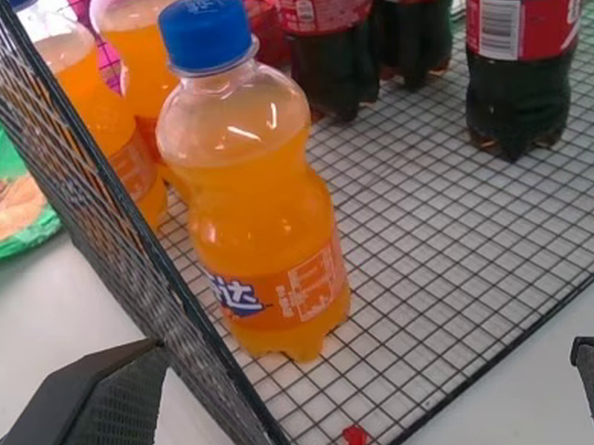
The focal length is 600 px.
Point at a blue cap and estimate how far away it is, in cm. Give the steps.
Pixel: (207, 34)
Edges: (166, 45), (247, 18)
Span in pixels = sqrt((247 - 166)^2 + (45 - 18)^2) = 85 px
Physical span ≈ 2.7 cm
Depth = focal length * physical span / span in pixels = 600 * 2.7 / 85 = 19.1 cm
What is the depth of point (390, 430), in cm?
25.1
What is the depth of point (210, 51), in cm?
18.9
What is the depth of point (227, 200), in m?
0.22
